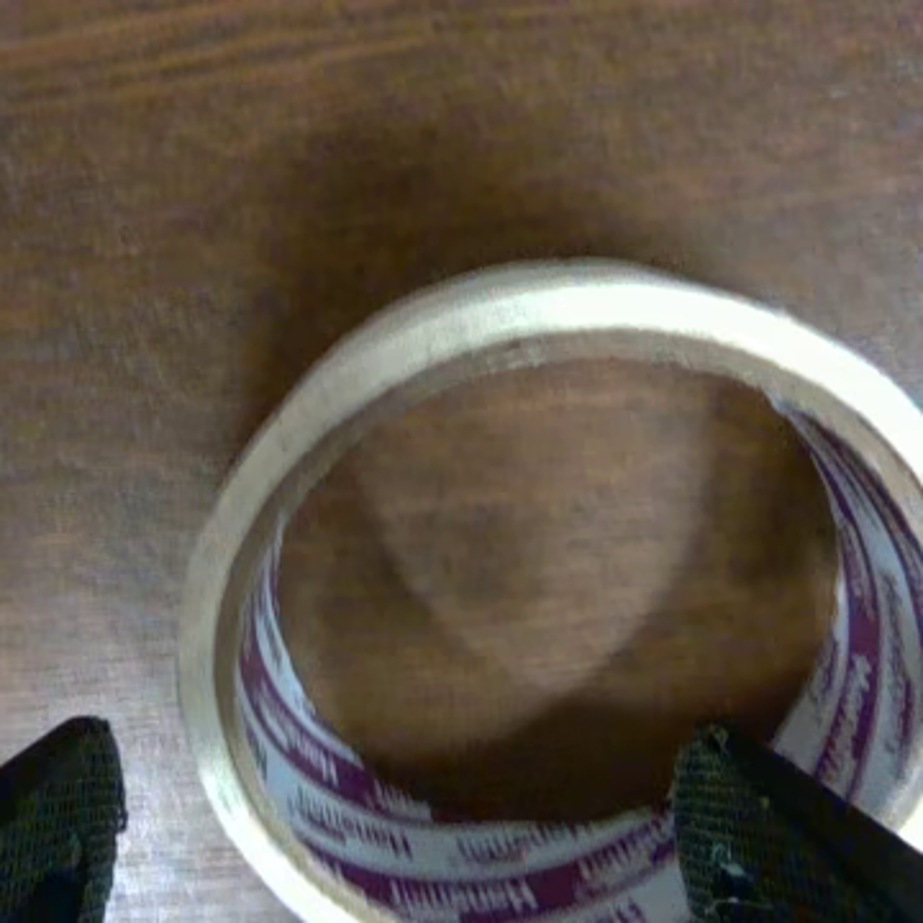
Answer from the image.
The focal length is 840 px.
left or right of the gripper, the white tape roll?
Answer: Right
